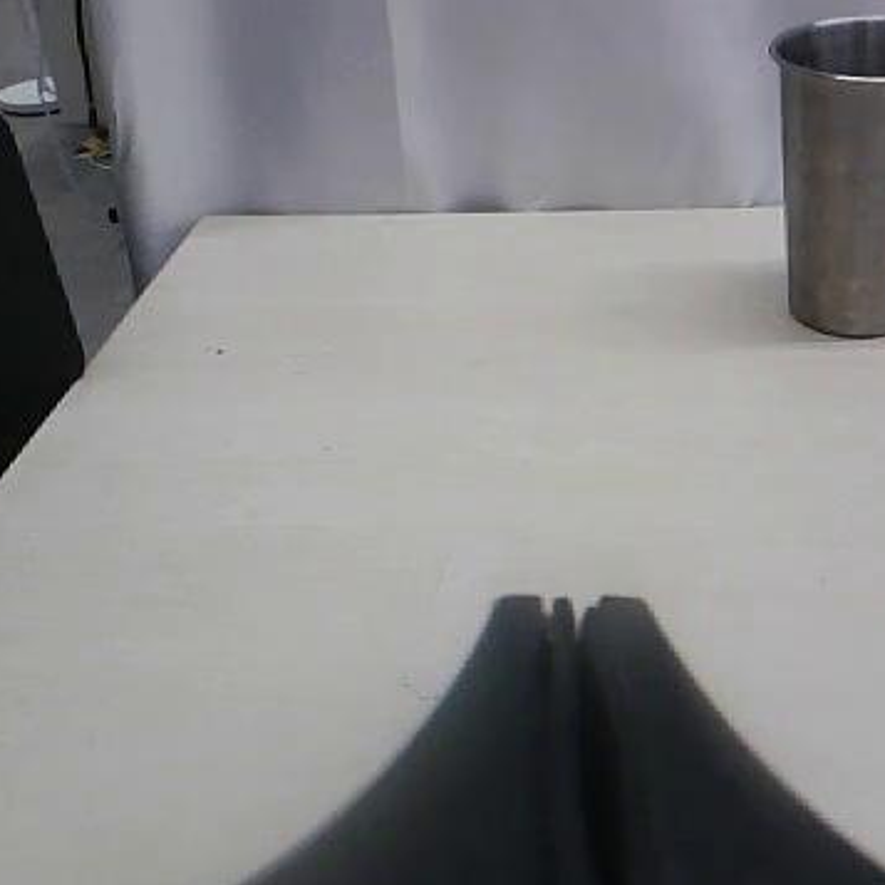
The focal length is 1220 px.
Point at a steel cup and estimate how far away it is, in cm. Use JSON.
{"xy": [876, 172], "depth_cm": 50.1}
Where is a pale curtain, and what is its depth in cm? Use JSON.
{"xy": [546, 26], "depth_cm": 63.3}
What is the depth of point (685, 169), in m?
0.67
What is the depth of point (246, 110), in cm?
66.1
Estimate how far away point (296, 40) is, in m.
0.64
